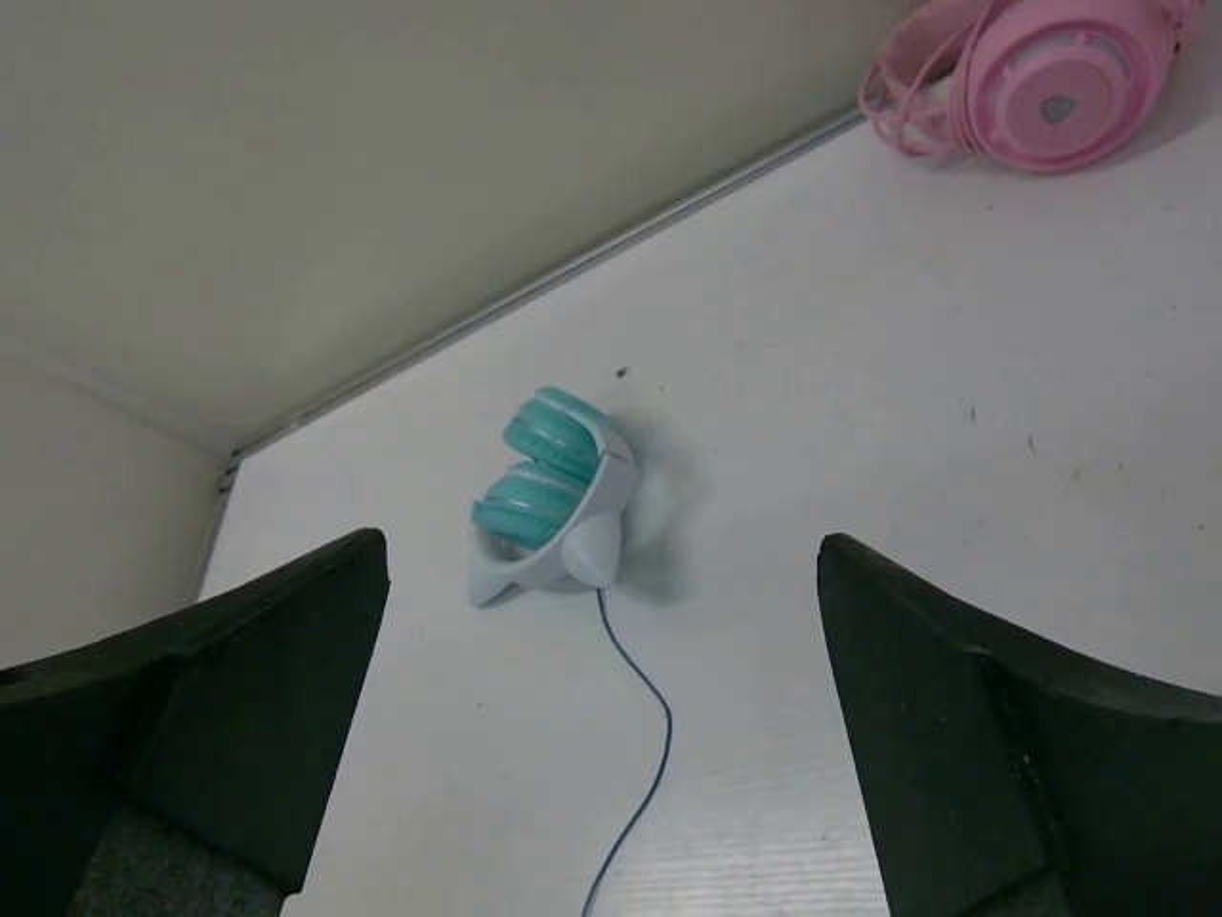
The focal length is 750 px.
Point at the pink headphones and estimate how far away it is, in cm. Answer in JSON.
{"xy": [1058, 77], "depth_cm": 41.3}
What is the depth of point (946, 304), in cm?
47.1
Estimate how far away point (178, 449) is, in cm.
96.2
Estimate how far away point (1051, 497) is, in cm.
38.0
